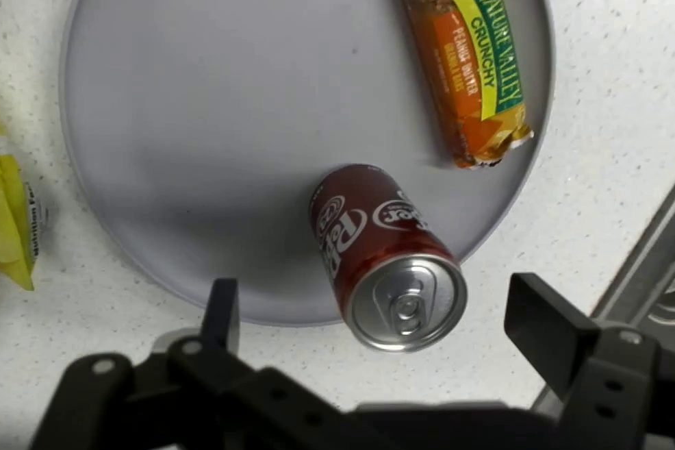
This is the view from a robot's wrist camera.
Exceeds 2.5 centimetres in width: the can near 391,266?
Yes.
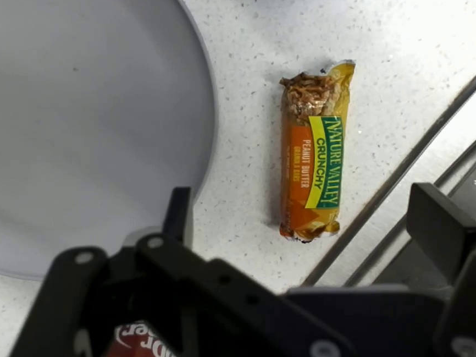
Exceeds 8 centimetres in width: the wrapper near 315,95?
No.
